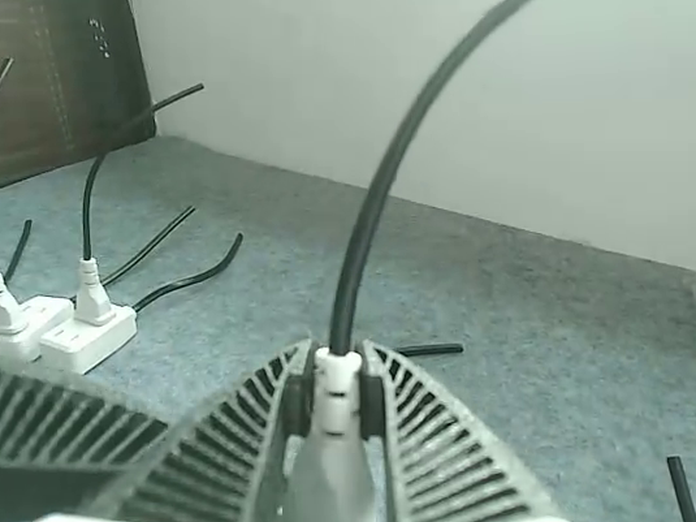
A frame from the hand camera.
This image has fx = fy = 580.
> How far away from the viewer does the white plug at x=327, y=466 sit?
11.7 cm
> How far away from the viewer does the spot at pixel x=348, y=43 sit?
50.8 cm
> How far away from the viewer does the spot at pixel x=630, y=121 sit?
39.1 cm
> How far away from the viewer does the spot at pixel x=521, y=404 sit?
30.5 cm
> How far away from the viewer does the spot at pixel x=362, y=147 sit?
54.6 cm
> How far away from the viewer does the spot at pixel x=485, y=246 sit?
45.2 cm
